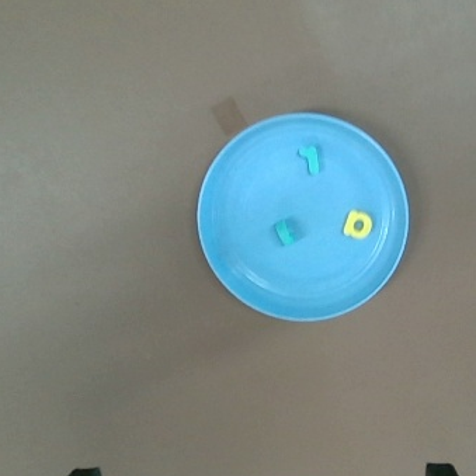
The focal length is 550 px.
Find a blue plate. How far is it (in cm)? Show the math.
Location: (302, 202)
Endpoints: (198, 217), (407, 217)
Size in the image = 407 - 198 = 209 px
Real size ≈ 19.6 cm
Distance = focal length * real size / size in the image = 550 * 19.6 / 209 = 51.6 cm
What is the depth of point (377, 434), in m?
0.605
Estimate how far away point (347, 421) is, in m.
0.600
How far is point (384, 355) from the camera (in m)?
0.575
